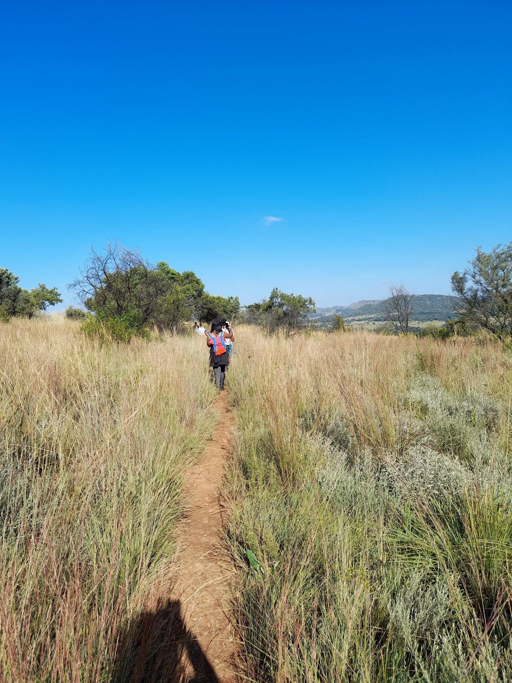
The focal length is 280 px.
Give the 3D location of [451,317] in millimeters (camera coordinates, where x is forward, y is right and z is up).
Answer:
(25516, 17569, 2129)

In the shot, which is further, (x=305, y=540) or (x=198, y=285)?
(x=198, y=285)

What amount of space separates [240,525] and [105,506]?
1.06 m

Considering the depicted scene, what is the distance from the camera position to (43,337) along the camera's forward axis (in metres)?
6.99

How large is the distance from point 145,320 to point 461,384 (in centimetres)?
1039

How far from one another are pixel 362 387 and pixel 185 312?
47.0ft

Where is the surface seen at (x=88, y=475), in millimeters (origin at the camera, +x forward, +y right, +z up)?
(2055, -1210, -967)

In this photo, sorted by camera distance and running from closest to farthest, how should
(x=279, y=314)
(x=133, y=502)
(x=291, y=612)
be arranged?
(x=291, y=612), (x=133, y=502), (x=279, y=314)

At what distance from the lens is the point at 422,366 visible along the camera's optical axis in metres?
6.39

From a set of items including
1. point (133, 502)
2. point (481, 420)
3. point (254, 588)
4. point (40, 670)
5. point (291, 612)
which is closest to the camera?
point (40, 670)

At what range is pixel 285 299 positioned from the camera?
1928 cm

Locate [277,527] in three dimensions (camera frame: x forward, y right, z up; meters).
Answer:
(2.21, 0.16, -1.44)

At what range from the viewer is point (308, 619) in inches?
60.1

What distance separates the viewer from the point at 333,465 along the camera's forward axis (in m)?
2.77

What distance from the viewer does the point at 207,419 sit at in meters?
4.97

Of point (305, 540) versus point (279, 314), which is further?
point (279, 314)

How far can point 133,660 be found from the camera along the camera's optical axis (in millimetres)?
1396

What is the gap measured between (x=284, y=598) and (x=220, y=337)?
5.86 m

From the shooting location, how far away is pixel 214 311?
2375 centimetres

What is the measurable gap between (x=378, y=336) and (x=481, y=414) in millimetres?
4584

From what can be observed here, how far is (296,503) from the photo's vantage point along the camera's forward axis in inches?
94.7

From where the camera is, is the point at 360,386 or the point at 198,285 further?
the point at 198,285

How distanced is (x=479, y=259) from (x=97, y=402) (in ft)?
58.5
